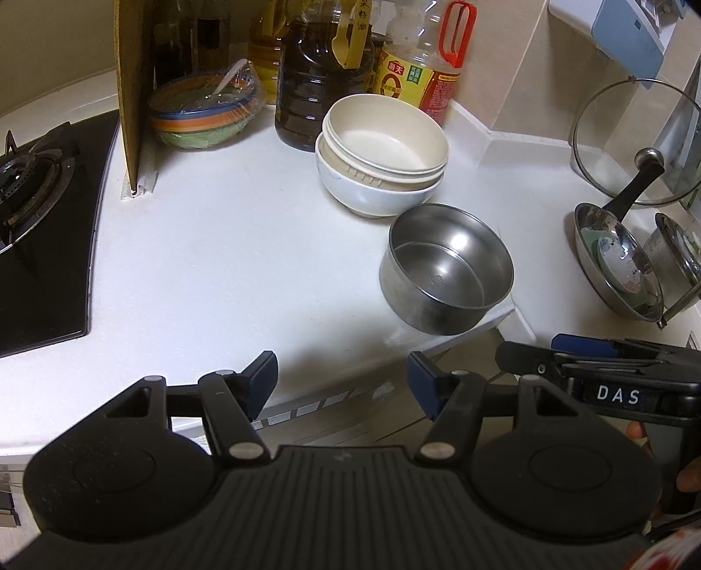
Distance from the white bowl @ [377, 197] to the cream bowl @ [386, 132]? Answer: 10.7 cm
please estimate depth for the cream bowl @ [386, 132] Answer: 32.1 cm
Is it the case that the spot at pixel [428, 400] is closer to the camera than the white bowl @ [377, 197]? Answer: yes
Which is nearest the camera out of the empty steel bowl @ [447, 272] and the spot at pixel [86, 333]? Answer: the spot at pixel [86, 333]
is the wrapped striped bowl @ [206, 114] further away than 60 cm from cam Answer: no
